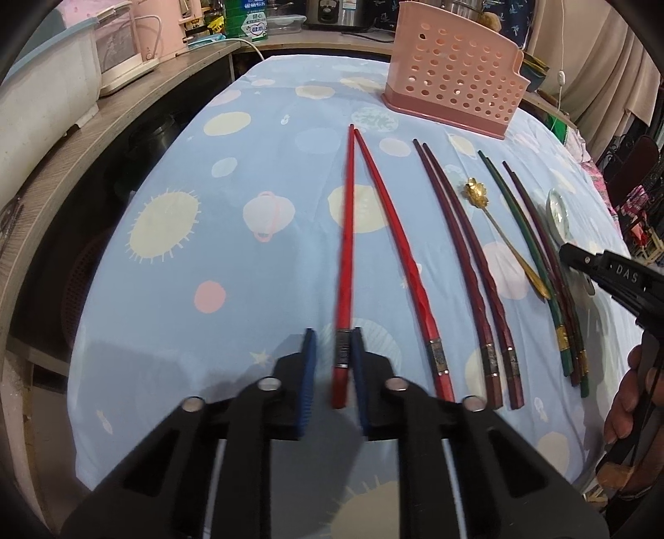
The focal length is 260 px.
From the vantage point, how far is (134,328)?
0.118 metres

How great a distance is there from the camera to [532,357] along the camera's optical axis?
123 mm

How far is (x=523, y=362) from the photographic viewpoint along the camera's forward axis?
0.122 metres

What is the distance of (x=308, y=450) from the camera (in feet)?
0.320

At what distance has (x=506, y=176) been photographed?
0.214 m

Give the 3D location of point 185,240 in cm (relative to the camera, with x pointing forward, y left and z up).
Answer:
(14.9, 9.8, 1.9)

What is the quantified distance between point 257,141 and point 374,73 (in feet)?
0.947

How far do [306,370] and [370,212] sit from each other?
11.8 centimetres

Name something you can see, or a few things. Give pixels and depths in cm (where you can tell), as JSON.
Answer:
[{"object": "red chopstick", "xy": [346, 249], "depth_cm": 15.3}, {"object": "wooden shelf", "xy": [104, 120]}, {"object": "gold flower spoon", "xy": [498, 232], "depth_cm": 17.3}, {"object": "pink perforated utensil holder", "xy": [452, 78], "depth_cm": 20.7}]

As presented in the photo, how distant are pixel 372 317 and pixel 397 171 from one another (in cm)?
12.7

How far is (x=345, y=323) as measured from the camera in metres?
0.130

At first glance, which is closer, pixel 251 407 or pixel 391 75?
pixel 251 407

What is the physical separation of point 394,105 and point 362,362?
0.954 feet

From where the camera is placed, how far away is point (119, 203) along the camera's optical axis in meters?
0.402

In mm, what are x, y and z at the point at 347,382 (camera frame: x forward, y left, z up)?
(115, -7, -55)

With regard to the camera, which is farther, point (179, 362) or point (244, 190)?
point (244, 190)

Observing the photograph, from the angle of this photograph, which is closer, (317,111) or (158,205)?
(158,205)

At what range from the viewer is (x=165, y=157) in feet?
0.652
